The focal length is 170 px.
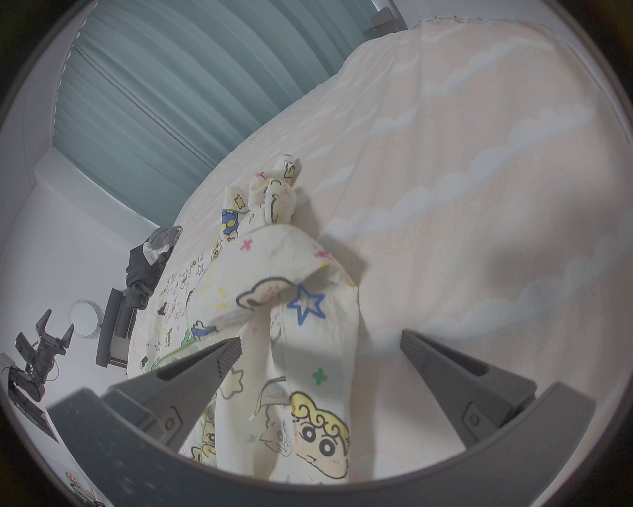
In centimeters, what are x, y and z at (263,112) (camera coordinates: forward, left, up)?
(100.9, 39.0, 104.3)

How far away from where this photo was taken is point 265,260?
0.089 metres

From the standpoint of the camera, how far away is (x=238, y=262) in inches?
3.64

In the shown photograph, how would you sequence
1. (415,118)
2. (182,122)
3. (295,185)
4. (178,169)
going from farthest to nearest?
(178,169)
(182,122)
(295,185)
(415,118)

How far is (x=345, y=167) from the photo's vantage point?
15.2cm

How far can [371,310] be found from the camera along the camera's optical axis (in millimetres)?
79

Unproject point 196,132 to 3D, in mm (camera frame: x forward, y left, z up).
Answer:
(1050, 1002, 1011)

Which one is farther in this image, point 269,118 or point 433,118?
point 269,118

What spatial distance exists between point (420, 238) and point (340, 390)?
89 millimetres

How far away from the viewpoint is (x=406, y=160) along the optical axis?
0.097m

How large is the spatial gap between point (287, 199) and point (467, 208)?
0.150m

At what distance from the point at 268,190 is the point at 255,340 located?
0.458ft

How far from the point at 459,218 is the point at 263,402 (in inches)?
6.45

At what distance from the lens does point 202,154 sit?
1233 mm

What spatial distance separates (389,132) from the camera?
113 millimetres

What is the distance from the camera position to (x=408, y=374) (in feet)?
0.201

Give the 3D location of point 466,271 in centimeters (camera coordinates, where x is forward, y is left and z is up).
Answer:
(6.6, -7.3, -0.9)

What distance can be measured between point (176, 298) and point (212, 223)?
188 millimetres

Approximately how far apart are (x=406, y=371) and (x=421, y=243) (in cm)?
6.4

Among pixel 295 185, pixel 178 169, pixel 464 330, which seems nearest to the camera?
pixel 464 330

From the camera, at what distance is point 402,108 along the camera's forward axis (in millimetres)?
106

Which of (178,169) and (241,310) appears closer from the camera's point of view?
(241,310)

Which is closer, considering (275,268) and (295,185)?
(275,268)
